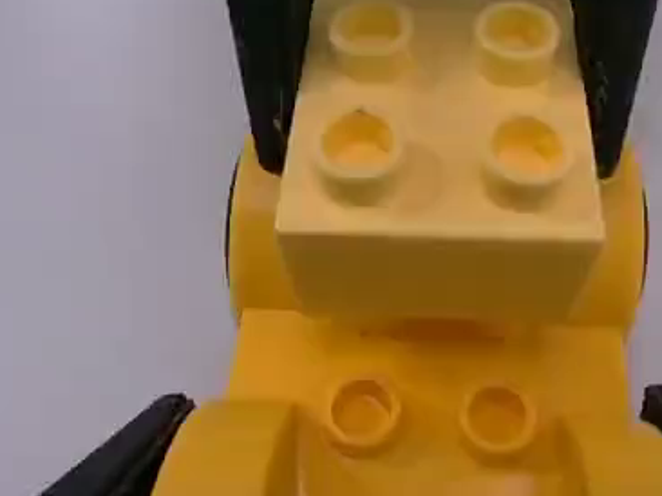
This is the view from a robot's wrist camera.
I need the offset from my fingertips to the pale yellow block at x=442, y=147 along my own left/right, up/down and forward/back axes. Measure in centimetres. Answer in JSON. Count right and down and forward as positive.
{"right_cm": 0.2, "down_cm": -4.3, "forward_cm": -0.3}
